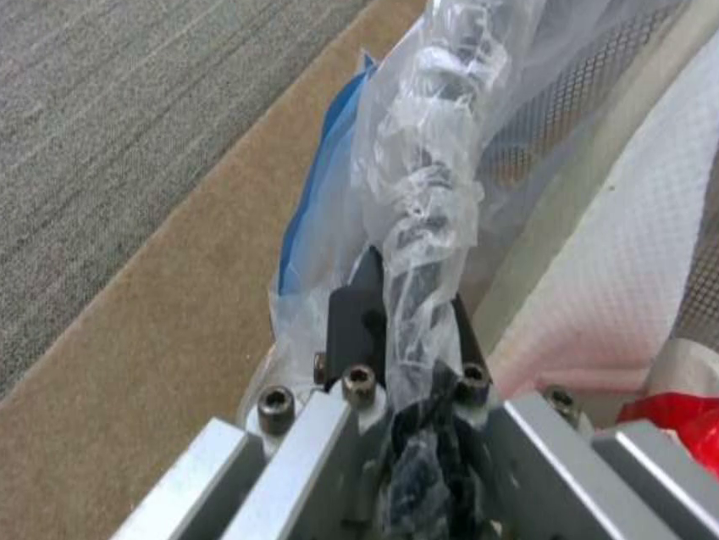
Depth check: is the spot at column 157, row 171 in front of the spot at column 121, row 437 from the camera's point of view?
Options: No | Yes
No
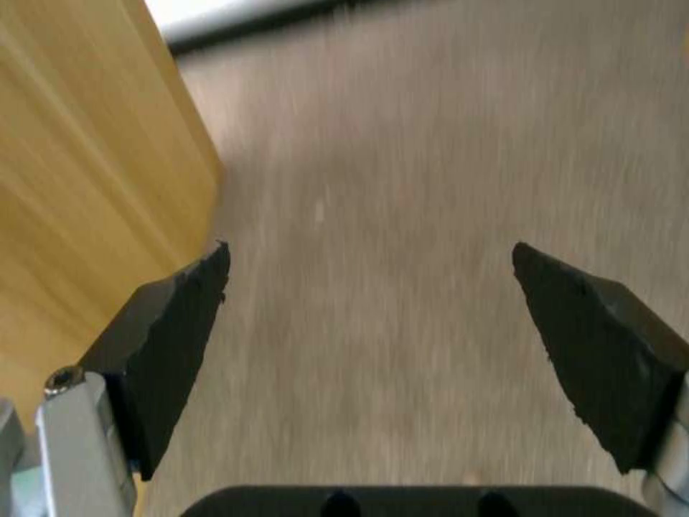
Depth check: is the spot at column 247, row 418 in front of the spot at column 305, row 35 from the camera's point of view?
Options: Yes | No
Yes
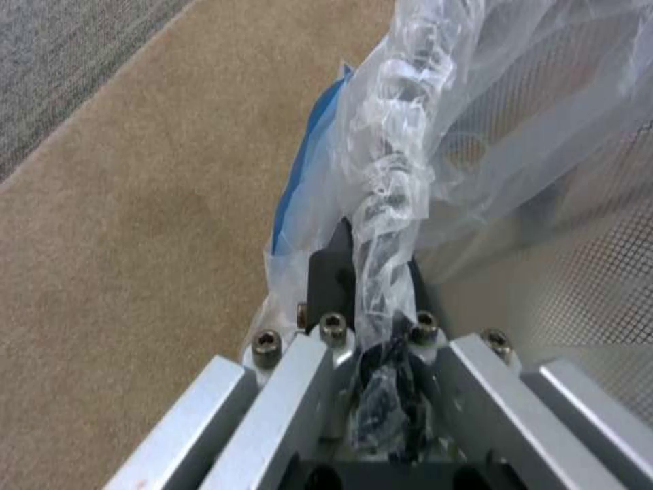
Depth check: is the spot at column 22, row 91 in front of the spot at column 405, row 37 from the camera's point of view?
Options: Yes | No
No
